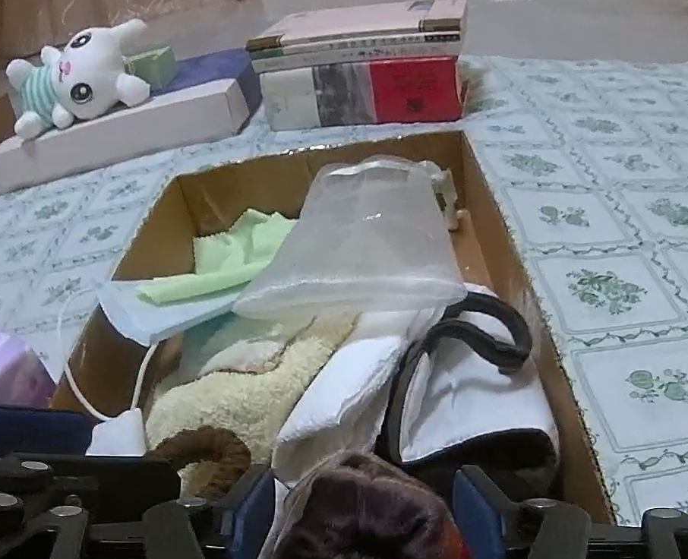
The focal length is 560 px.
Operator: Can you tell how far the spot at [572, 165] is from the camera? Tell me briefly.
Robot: About 47.3 cm from the camera.
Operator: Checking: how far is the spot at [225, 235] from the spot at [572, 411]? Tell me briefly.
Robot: About 31.1 cm, straight-line.
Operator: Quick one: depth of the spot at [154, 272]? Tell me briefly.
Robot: Maybe 34.9 cm.
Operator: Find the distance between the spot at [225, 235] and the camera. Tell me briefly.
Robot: I'd say 43.0 cm.
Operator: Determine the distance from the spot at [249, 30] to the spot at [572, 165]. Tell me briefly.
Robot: Straight line: 99.8 cm.
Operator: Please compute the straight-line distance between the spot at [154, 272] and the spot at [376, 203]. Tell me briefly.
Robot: They're about 14.8 cm apart.
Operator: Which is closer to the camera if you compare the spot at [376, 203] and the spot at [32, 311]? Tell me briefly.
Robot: I'd say the spot at [376, 203].
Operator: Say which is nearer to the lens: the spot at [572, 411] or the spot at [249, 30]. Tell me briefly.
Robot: I'd say the spot at [572, 411].
